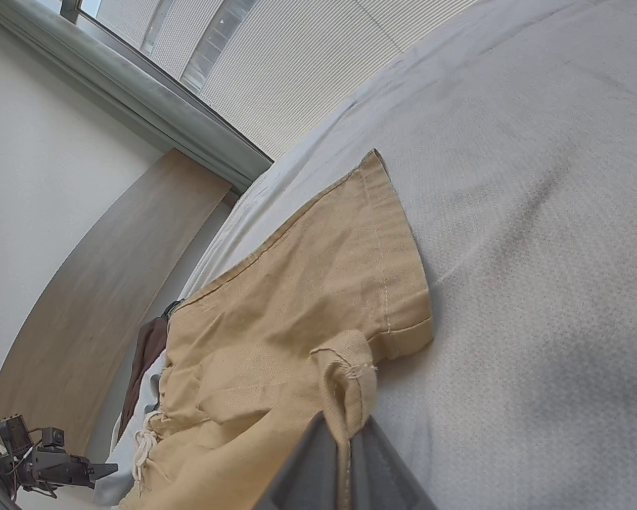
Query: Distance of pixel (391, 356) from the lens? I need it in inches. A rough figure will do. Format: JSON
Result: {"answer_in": 4}
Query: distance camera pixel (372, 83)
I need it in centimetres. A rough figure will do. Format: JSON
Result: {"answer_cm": 65}
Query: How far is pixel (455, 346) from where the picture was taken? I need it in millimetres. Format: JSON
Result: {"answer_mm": 88}
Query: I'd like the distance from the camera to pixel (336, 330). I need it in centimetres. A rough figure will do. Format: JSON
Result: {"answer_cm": 12}
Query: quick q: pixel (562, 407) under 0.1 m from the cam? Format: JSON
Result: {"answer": true}
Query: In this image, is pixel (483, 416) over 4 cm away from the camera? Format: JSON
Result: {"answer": true}
